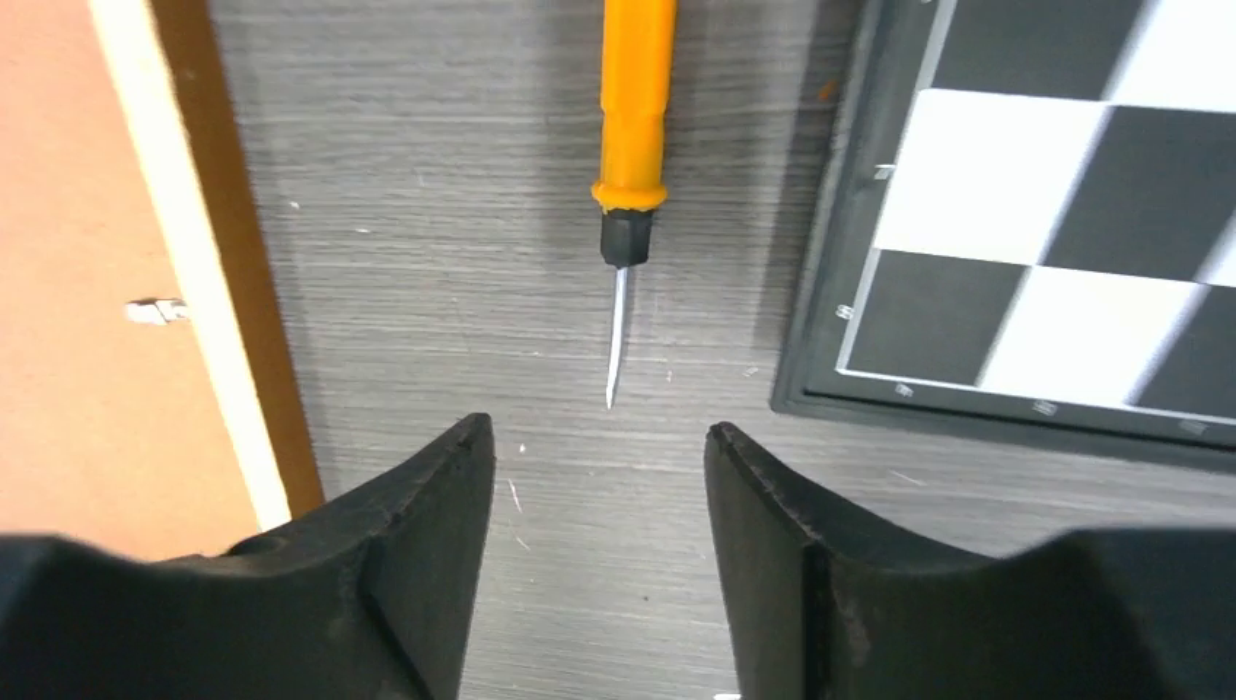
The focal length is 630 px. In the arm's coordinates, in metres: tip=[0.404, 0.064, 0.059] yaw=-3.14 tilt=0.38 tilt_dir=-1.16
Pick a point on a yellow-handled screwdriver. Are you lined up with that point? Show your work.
Yellow-handled screwdriver: at (628, 190)
Spot straight below the gripper: (625, 337)
Offset right in the image ~ 0.002 m
Offset up in the image ~ 0.050 m
Image right, in the arm's axes = (cos(yaw), sin(yaw)) = (cos(-3.14), sin(-3.14)) = (-1.000, -0.002)
Image up, in the arm's axes = (-sin(yaw), cos(yaw)) = (0.002, -1.000)
Move = offset right * image right + offset up * image up = 0.002 * (-1.000, -0.002) + 0.050 * (0.002, -1.000) = (-0.002, -0.050) m
Goal = tip + move = (0.404, 0.064) + (-0.002, -0.050) = (0.402, 0.014) m
Length of the move = sqrt((-0.002)**2 + (-0.050)**2) = 0.050 m
Lined up (within 0.02 m)? 0.050 >= 0.02, so no
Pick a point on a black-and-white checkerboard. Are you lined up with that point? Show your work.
Black-and-white checkerboard: at (1044, 292)
Spot straight below the gripper: (625, 337)
Offset right in the image ~ 0.100 m
Offset up in the image ~ 0.031 m
Image right, in the arm's axes = (cos(yaw), sin(yaw)) = (cos(-3.14), sin(-3.14)) = (-1.000, -0.002)
Image up, in the arm's axes = (-sin(yaw), cos(yaw)) = (0.002, -1.000)
Move = offset right * image right + offset up * image up = 0.100 * (-1.000, -0.002) + 0.031 * (0.002, -1.000) = (-0.100, -0.031) m
Goal = tip + move = (0.404, 0.064) + (-0.100, -0.031) = (0.304, 0.033) m
Length of the move = sqrt((-0.100)**2 + (-0.031)**2) = 0.105 m
Lined up (within 0.02 m)? 0.105 >= 0.02, so no
